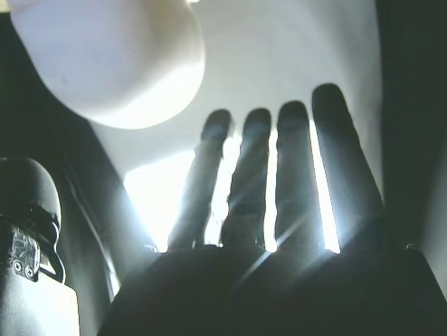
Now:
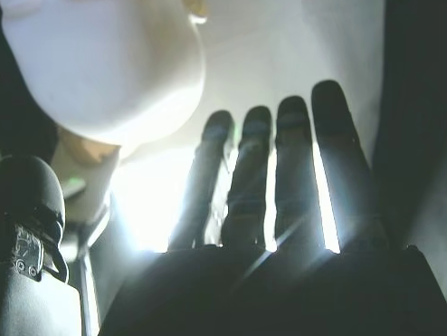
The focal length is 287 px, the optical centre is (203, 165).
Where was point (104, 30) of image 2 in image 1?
[105, 9]
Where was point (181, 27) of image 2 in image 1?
[176, 4]
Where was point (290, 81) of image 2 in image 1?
[288, 62]
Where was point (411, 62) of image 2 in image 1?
[406, 26]
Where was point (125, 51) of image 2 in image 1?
[127, 27]
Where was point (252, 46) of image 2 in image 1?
[247, 32]
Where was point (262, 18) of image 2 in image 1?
[254, 3]
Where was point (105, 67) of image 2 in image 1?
[110, 45]
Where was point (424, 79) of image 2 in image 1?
[422, 42]
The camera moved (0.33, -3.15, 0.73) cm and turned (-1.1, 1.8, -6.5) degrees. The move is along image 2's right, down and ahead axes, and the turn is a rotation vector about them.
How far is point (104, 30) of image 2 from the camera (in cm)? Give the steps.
Same point in image 1: (105, 9)
Lens distortion: small
Corrected for the turn = (105, 9) rotated by (1.1, -1.8, 6.5) degrees = (113, -11)
Disparity in y = -11 - 30 = -41 px
Pixels from centre = -11 - 165 = -176 px
Depth = (focal length * move down - pixels from centre * move ahead) / disparity = (287 * (-3.15) - (-176) * 0.73) / (-41) = (-904.05 - (-128.48)) / (-41) = -775.57 / (-41) = 18.9 cm
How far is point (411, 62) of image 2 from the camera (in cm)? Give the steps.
Same point in image 1: (406, 26)
Lens distortion: too large to triangulate
Estimated depth ≈ 48.9 cm
